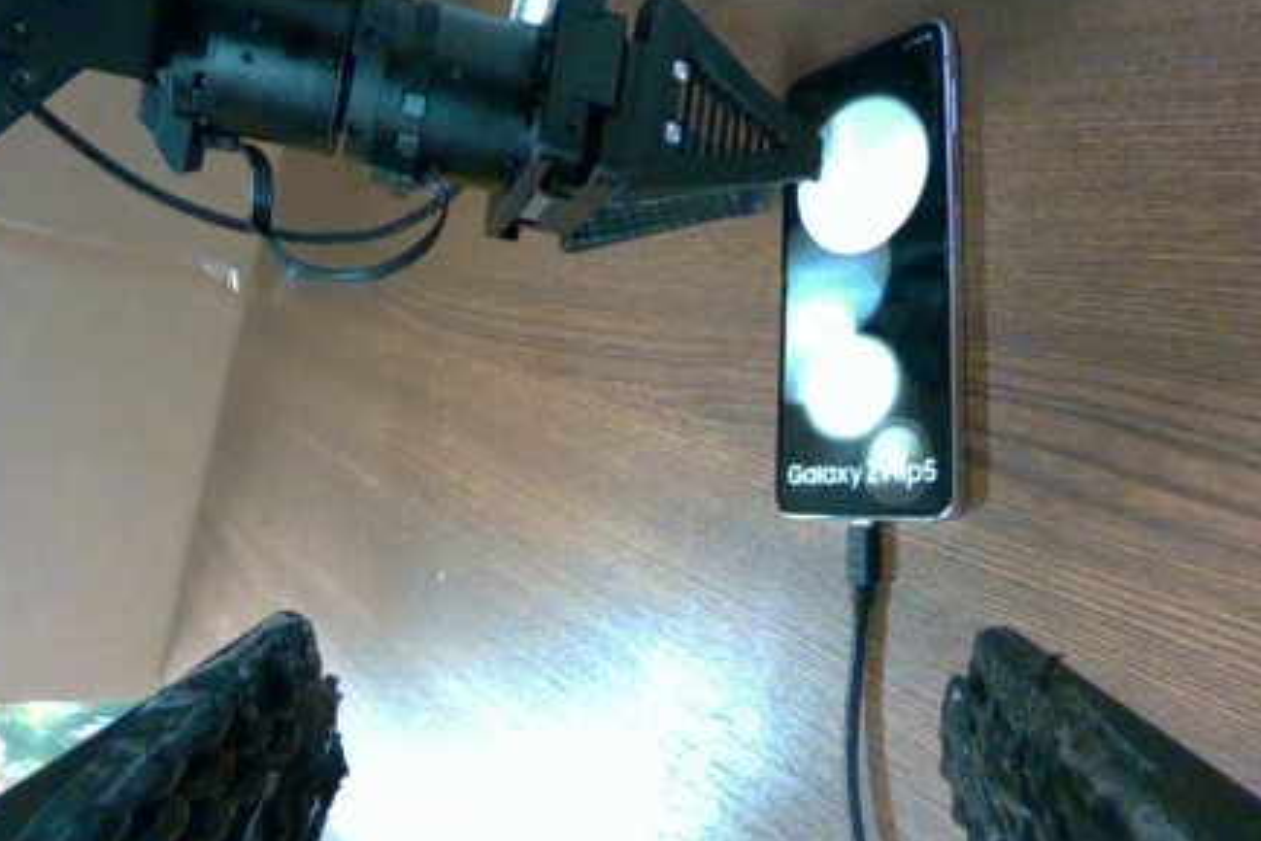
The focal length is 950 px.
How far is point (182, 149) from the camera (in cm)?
28.7
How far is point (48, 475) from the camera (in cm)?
81.7
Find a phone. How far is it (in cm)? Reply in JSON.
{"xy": [869, 426], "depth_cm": 30.8}
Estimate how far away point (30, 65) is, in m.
0.243
